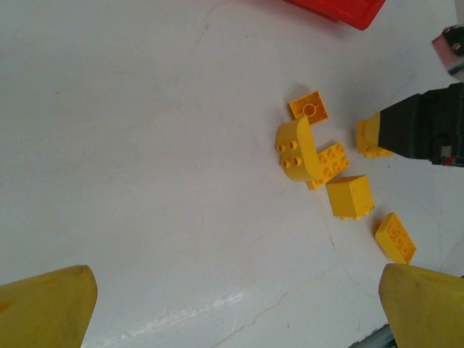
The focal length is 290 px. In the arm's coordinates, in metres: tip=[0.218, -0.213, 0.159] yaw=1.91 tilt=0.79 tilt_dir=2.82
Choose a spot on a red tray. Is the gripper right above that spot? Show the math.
Red tray: at (358, 14)
Going straight down, the gripper lands at: (137, 245)
Offset right in the picture ≈ 0.228 m
Offset up in the picture ≈ 0.248 m
Picture right, in the arm's axes = (cos(yaw), sin(yaw)) = (cos(1.91), sin(1.91)) = (-0.333, 0.943)
Picture up, in the arm's axes = (-sin(yaw), cos(yaw)) = (-0.943, -0.333)
Move = offset right × picture right + offset up × picture up = 0.228 × (-0.333, 0.943) + 0.248 × (-0.943, -0.333) = (-0.310, 0.132) m
Target = tip + move = (0.218, -0.213) + (-0.310, 0.132) = (-0.092, -0.081) m
Distance to move = √((-0.310)² + 0.132²) = 0.337 m
Lined up (within 0.02 m)? 0.337 ≥ 0.02, so no
